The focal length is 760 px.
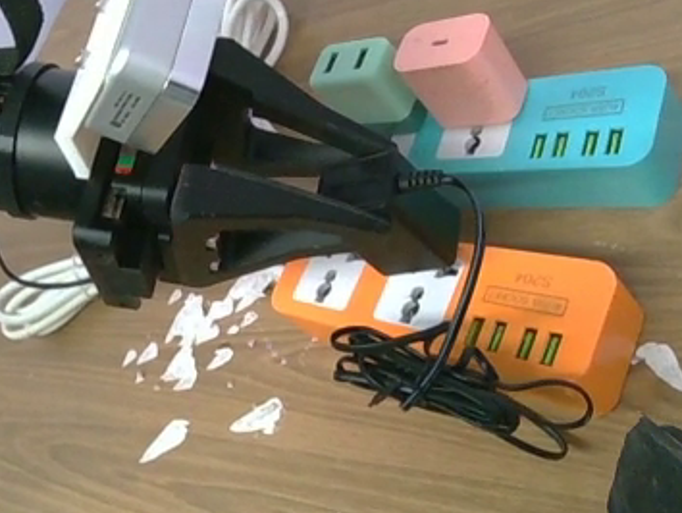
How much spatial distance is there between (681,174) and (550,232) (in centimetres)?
5.6

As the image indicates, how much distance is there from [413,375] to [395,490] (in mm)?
80

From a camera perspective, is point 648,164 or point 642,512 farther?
point 648,164

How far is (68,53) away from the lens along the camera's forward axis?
2.536ft

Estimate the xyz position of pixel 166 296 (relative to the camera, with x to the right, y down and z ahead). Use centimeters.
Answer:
(-11.0, 2.5, 46.8)

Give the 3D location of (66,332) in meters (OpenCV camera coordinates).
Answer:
(-0.191, 0.053, 0.513)

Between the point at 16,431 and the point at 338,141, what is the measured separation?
1.131 feet

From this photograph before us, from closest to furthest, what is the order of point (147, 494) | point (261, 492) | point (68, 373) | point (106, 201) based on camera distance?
point (106, 201), point (261, 492), point (147, 494), point (68, 373)

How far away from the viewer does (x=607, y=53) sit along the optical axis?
0.363 meters

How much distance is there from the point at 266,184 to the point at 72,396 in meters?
0.292

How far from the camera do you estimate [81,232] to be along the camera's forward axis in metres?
0.231

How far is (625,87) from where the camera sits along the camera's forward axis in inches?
12.19

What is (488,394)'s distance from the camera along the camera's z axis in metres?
0.253

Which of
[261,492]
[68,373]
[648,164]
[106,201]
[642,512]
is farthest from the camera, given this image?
[68,373]

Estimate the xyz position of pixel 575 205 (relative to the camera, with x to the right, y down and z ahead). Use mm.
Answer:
(99, -22, 330)

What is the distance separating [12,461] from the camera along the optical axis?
47.8 centimetres

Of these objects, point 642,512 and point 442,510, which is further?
point 442,510

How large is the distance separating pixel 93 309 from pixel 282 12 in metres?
0.243

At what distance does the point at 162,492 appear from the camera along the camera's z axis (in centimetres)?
39.0

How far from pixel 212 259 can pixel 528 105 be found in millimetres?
158

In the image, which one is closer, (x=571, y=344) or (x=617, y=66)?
(x=571, y=344)

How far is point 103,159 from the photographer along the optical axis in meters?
0.236

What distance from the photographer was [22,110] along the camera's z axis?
9.69 inches
